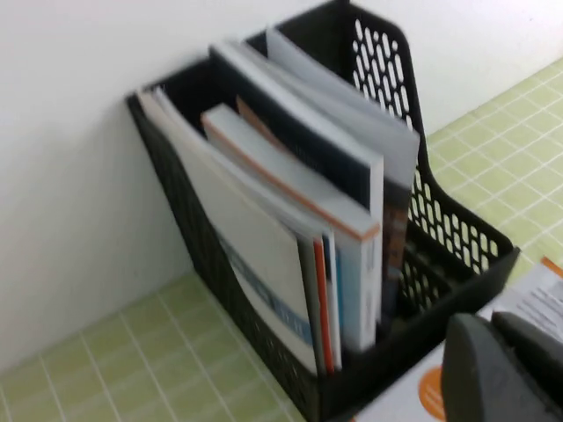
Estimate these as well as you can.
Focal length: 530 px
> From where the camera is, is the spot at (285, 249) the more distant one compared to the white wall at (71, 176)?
no
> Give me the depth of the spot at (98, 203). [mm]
about 551 millimetres
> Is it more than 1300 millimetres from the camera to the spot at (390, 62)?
no
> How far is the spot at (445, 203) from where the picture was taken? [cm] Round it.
about 60 centimetres
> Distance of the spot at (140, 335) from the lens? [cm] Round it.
about 64 centimetres
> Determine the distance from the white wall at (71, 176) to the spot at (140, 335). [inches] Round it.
about 9 inches
